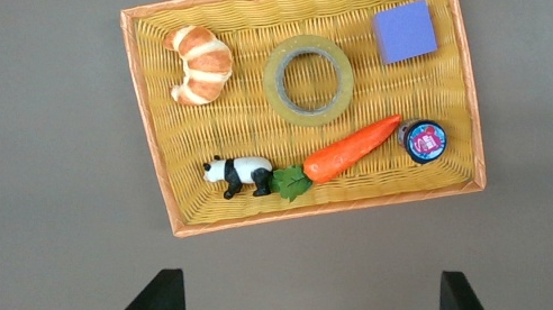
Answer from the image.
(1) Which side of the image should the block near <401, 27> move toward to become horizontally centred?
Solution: Left
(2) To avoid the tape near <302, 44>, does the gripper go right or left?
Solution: Right
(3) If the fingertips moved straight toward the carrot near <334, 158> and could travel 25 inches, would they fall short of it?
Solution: No
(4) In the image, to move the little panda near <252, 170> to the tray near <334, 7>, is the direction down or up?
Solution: Up
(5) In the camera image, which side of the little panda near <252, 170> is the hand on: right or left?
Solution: Right
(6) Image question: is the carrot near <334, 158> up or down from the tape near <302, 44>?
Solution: Down
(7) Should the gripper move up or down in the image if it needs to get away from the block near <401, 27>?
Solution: Down
